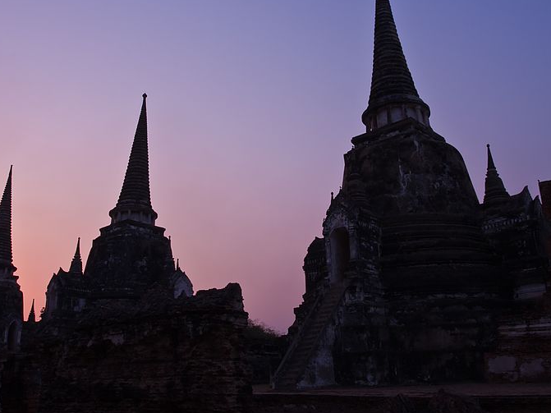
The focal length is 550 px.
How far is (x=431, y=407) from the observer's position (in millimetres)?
8542

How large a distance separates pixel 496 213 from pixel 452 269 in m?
3.61

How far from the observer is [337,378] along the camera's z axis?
1671 centimetres

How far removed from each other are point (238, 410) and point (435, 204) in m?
15.3

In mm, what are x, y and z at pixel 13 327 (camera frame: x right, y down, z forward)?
(-15954, 7353, 32948)

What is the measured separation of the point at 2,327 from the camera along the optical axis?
32.4 meters

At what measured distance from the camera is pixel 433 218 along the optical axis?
68.1 ft

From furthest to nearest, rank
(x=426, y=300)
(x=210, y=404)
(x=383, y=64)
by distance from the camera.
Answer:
1. (x=383, y=64)
2. (x=426, y=300)
3. (x=210, y=404)

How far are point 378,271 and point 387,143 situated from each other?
243 inches

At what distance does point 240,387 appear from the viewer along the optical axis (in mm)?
8428

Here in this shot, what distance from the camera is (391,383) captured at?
17.3 metres

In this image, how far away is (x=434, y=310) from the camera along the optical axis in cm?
1801

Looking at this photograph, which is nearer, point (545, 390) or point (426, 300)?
point (545, 390)

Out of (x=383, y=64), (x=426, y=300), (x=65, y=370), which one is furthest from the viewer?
(x=383, y=64)

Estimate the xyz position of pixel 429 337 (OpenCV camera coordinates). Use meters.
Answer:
(4.89, 4.17, 17.68)

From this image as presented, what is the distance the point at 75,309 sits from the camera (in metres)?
29.0

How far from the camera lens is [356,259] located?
61.6 ft

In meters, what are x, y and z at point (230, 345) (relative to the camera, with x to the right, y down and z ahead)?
(-0.71, 2.18, 8.60)

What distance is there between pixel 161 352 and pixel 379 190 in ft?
48.7

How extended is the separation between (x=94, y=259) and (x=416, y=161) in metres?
19.7

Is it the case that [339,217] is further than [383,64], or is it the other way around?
[383,64]

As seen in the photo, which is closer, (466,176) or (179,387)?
(179,387)

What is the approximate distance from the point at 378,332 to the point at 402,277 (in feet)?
7.88
